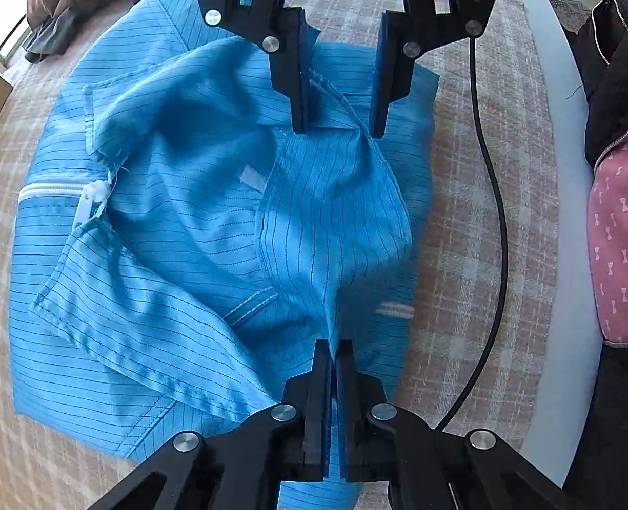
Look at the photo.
[INFO] the checked tablecloth at 488,121 distance from the light blue pinstriped garment at 186,205 (centimeters): 20.8
[INFO] depth to the checked tablecloth at 488,121 (centimeters): 19.0
[INFO] true distance the white zip at 92,195 to pixel 231,312 (centimeters): 10.9
[INFO] pixel 290,428-the light blue pinstriped garment at 186,205 closer to camera: pixel 290,428
[INFO] lens-to-white zip at 92,195 distance (centimeters): 14.9
